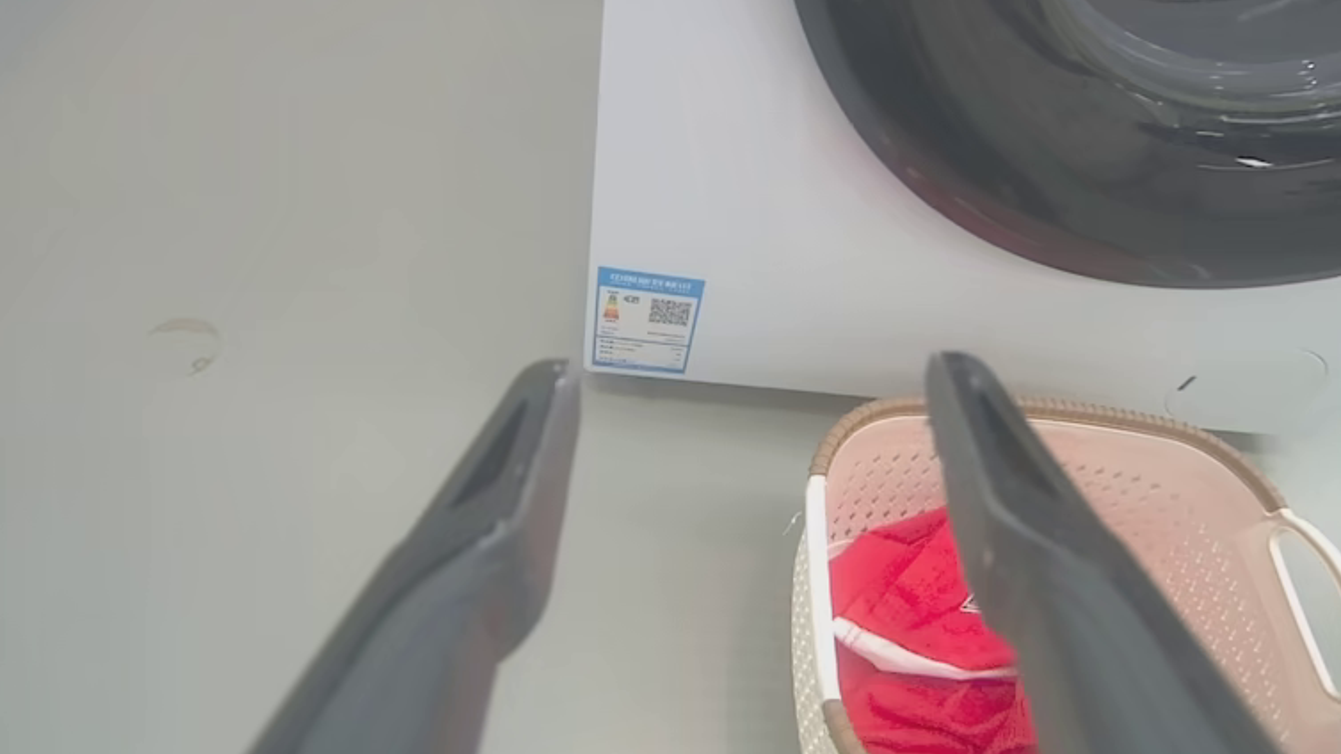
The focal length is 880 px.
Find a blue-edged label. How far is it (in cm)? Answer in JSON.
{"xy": [646, 303], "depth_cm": 58.2}
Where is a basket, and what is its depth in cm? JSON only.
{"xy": [1190, 507], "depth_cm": 57.3}
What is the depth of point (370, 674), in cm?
6.6
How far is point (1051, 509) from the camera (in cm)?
7.6
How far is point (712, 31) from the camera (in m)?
0.41
